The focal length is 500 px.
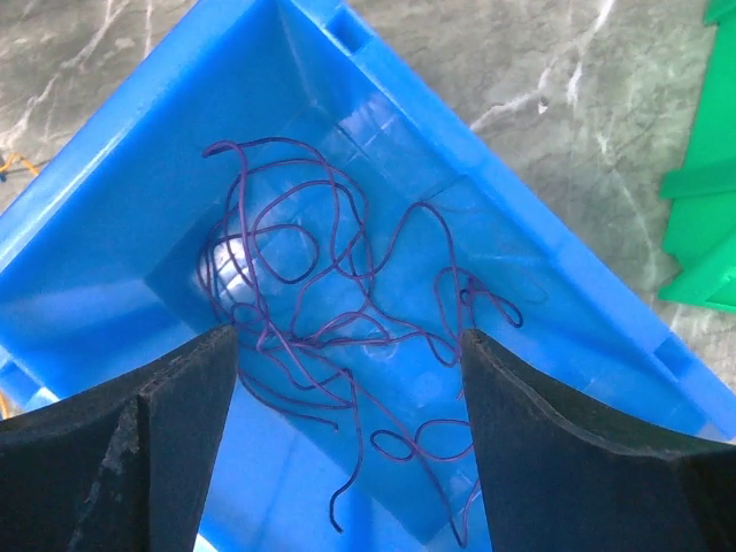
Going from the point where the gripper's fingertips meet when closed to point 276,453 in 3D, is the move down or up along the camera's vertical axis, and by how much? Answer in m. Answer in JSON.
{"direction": "down", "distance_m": 0.062}

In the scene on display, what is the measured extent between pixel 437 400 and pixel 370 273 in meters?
0.07

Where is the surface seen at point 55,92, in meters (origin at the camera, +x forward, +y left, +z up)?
(0.249, 0.158, 0.093)

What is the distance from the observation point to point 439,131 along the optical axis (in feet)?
0.47

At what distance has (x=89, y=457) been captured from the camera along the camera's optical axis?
7.0 centimetres

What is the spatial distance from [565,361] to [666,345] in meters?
0.11

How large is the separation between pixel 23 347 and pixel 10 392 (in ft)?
0.04

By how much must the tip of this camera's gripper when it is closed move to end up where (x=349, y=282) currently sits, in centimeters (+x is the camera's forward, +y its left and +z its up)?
(10.3, 0.3, 1.5)

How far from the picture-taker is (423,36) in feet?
0.82

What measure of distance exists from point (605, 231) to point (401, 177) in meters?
0.12

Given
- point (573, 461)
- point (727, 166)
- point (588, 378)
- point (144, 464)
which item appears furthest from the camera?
point (588, 378)

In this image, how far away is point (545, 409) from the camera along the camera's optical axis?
83 millimetres

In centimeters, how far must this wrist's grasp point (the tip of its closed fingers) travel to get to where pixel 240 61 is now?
9.4

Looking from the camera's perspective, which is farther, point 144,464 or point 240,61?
point 240,61

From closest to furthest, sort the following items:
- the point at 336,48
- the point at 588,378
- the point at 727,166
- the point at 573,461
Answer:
the point at 573,461
the point at 336,48
the point at 727,166
the point at 588,378

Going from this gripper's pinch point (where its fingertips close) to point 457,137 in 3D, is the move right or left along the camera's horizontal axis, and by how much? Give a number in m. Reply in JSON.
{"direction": "right", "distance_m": 0.032}

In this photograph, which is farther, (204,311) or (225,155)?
(204,311)

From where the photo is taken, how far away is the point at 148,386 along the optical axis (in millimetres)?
93

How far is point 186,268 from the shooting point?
0.25 metres

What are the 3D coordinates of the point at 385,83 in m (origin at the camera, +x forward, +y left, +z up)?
(0.141, -0.005, 0.055)

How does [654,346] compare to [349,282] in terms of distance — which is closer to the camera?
[654,346]

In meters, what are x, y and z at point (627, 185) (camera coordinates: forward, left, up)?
(0.257, -0.134, 0.047)

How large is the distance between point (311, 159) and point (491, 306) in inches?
4.61

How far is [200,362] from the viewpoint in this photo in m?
0.12

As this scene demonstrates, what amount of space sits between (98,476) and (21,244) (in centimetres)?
10.1

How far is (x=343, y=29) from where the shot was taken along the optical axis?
0.464 ft

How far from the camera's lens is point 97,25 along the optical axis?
0.810 ft
